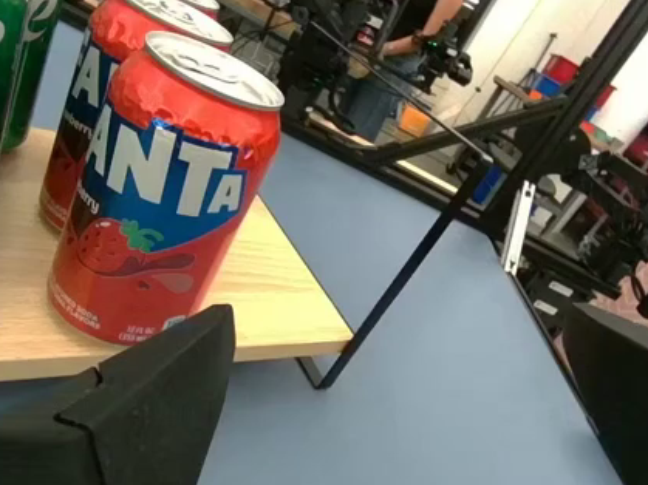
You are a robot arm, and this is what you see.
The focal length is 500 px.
Estimate how far the spot at 591,37 lies from the spot at 405,28 in the physical scene. (Unit: millimetres) Number only.
=> 2994
I'd like the distance from the camera to the spot at 282,235. (Unit: millimetres) Number only.
=> 380
I'm wondering how far the spot at 418,53 is from the spot at 436,348. (Unit: millimetres) Number only.
=> 2142
So is the spot at 436,348 further from the camera than 800mm, would you say? Return a boolean.
=> false
How far off is the spot at 126,244 from the spot at 548,437 in millimetres? Number only.
=> 361
Tell me the distance from the viewpoint to the spot at 126,244. (Unit: millimetres) Number only.
=> 197
How far is the spot at 418,53 from me, looking through this camera in millimetres? Number only.
=> 2301
